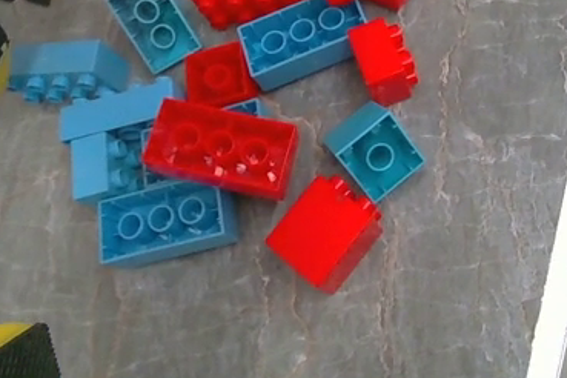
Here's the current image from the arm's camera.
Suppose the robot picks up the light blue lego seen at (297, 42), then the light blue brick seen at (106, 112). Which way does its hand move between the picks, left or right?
Left.
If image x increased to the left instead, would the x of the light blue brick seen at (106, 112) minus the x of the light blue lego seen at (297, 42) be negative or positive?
Positive.
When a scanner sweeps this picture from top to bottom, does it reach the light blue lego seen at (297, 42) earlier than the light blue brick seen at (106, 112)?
Yes.
